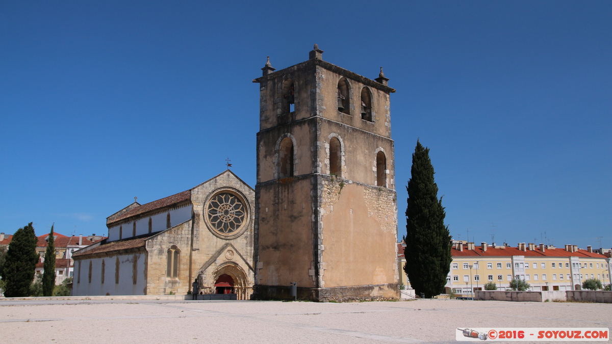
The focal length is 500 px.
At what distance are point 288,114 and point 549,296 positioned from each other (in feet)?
41.3

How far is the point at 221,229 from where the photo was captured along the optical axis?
113ft

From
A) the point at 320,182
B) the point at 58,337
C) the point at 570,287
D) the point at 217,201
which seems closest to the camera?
the point at 58,337

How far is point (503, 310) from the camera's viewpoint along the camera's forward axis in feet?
48.1

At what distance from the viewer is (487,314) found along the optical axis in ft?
42.9

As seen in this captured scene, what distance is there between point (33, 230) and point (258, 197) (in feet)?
91.4

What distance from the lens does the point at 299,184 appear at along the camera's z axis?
18781 mm

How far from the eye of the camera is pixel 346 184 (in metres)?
19.1

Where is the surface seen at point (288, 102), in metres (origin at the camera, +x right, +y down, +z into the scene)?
(-0.73, -2.88, 20.72)

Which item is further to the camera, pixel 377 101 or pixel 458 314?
pixel 377 101

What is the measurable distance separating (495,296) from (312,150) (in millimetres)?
10603

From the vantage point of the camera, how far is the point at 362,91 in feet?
70.4

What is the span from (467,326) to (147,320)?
654 cm

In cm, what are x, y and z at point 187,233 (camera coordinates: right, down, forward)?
(-774, 404, 3266)

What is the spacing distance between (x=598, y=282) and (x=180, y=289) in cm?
6273

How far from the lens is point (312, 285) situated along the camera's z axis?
17.5 metres

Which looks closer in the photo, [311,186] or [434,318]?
[434,318]

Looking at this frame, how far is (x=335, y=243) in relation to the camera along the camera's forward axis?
59.9 feet

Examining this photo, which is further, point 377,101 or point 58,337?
point 377,101

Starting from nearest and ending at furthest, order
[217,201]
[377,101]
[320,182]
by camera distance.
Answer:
[320,182], [377,101], [217,201]

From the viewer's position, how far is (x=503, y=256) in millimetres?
71500

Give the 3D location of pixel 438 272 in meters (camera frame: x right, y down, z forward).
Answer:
(6.99, 5.31, 26.22)

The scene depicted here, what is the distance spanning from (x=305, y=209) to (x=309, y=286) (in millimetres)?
2770
